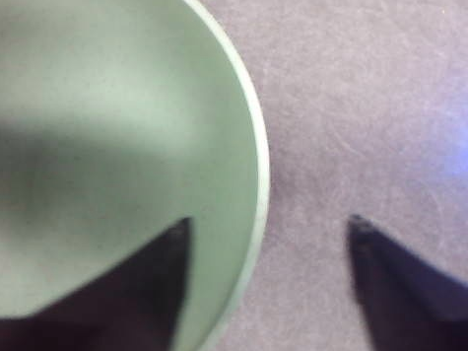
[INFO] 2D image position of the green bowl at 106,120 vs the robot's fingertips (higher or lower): higher
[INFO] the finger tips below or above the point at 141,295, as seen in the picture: above
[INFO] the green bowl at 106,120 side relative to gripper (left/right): left
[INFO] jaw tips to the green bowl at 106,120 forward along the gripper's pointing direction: 0.09 m
